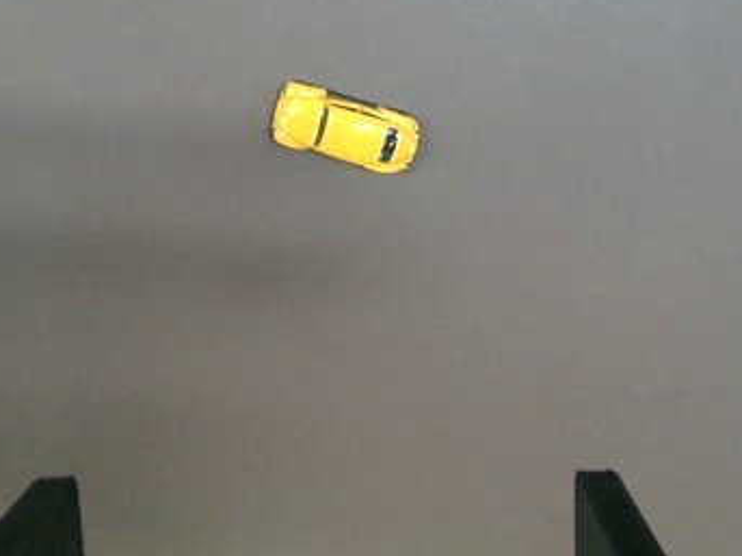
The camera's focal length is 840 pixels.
> Looking at the picture, what's the actual width of the yellow beetle car? (in centimetres) Return JSON.
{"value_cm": 4.4}
> Determine the length of the yellow beetle car. (in centimetres) Return JSON.
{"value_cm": 10.6}
> what depth is the yellow beetle car at
(in centimetres) Return JSON.
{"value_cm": 59.8}
